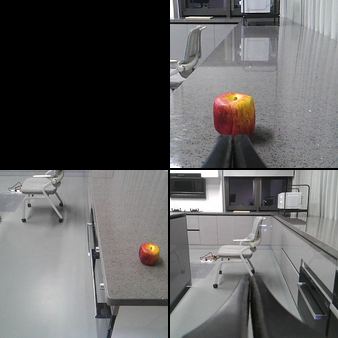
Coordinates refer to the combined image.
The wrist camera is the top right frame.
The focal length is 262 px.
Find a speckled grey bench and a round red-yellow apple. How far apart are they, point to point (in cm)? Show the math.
Speckled grey bench: pixel (319, 144), depth ≈ 38.8 cm
Round red-yellow apple: pixel (234, 114), depth ≈ 37.9 cm
Difference across the image ≈ 13.3 cm
Depth difference = 38.8 - 37.9 = 0.9 cm
Total distance = √(difference across the image² + depth difference²) = √(13.3² + 0.9²) = 13.3 cm
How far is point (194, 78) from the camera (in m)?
0.771
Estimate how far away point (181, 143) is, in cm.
39.6
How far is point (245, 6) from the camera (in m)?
2.732
